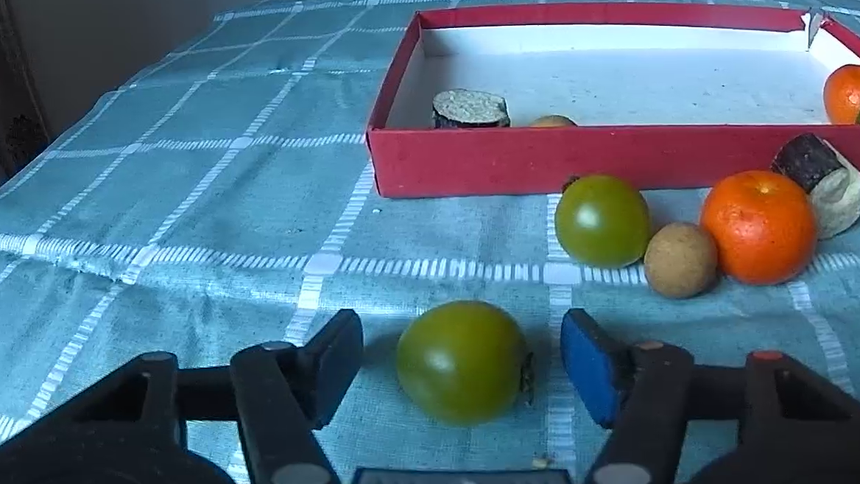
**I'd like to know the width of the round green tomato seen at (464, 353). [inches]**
It's about 1.3 inches across.

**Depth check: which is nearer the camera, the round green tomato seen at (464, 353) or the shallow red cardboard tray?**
Pretty sure it's the round green tomato.

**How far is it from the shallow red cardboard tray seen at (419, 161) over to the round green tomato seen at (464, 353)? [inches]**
4.3 inches

